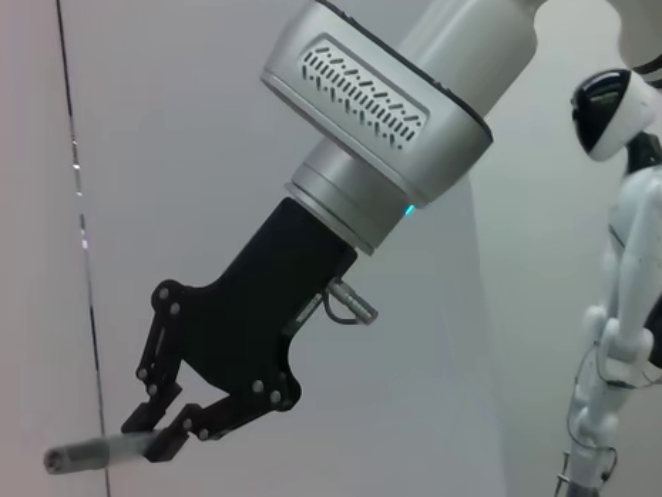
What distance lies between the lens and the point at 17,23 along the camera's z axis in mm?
827

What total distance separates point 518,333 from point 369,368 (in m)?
1.77

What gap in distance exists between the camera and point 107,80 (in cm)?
89.3

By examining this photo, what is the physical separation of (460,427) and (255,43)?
1.405ft

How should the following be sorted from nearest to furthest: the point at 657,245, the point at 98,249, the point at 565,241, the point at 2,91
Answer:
the point at 2,91 → the point at 98,249 → the point at 657,245 → the point at 565,241

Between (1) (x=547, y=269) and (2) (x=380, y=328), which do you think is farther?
(1) (x=547, y=269)

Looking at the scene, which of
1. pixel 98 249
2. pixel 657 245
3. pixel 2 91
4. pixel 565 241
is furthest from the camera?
pixel 565 241

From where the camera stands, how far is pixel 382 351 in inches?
33.38

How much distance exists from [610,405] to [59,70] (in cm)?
142.6

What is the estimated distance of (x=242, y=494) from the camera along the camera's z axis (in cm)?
87.2

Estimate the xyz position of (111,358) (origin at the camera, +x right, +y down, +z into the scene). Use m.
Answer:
(-0.226, 0.113, 0.896)

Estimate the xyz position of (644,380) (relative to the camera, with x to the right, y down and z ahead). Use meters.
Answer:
(0.692, 0.293, 1.932)

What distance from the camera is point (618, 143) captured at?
2.01 meters

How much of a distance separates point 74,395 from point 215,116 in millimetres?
311

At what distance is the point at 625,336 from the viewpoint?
1.86 meters

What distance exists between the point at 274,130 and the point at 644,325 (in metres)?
1.28

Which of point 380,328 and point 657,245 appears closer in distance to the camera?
point 380,328

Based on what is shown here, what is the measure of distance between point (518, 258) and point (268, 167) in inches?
69.93

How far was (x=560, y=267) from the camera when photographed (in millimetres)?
2510

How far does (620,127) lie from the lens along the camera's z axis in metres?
1.98

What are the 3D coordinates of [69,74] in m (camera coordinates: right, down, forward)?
(-0.269, -0.179, 0.898)

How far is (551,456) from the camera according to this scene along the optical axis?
252.5 centimetres
